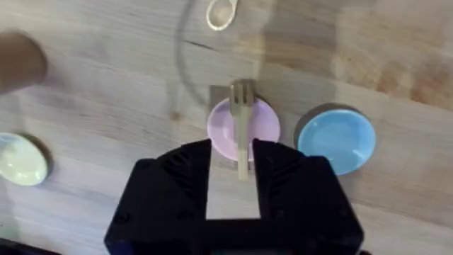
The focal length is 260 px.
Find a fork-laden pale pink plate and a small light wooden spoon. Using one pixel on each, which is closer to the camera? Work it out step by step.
Fork-laden pale pink plate: pixel (226, 127), depth ≈ 28.7 cm
Small light wooden spoon: pixel (222, 14), depth ≈ 24.2 cm
Comparison: 24.2 < 28.7
Answer: small light wooden spoon
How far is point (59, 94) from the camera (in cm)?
30.1
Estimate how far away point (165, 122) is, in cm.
30.0
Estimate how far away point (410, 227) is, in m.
0.32
